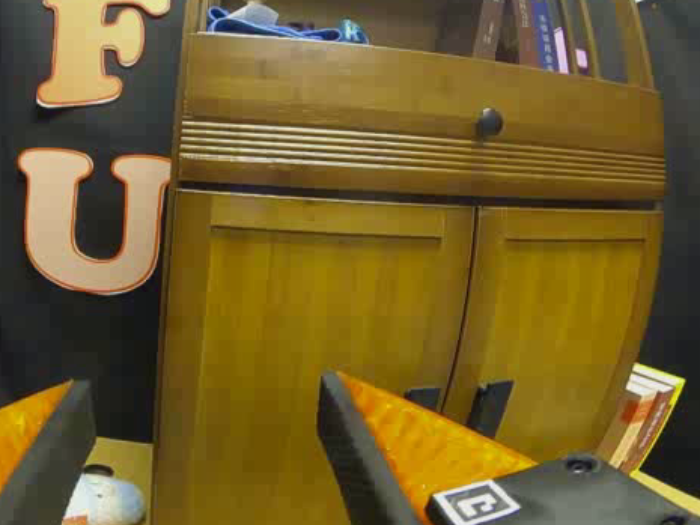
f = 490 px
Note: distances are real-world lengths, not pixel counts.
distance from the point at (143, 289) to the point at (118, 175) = 259 millimeters.
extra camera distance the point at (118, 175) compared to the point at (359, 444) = 677 millimeters.
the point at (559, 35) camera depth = 657 millimeters.
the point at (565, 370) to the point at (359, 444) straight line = 509 millimeters.
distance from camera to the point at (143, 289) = 868 millimeters.
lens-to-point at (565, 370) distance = 546 millimeters.
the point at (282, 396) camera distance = 442 millimeters.
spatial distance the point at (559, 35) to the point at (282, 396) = 711 millimeters.
